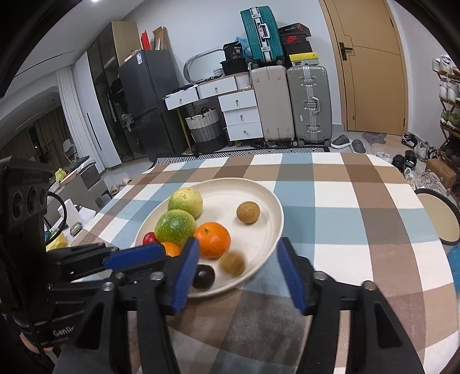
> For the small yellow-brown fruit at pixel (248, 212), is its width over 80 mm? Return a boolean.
False
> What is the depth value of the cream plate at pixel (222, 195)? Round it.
Roughly 32 cm
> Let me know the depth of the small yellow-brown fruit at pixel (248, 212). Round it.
Roughly 24 cm
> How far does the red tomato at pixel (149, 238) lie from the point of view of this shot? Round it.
Roughly 22 cm
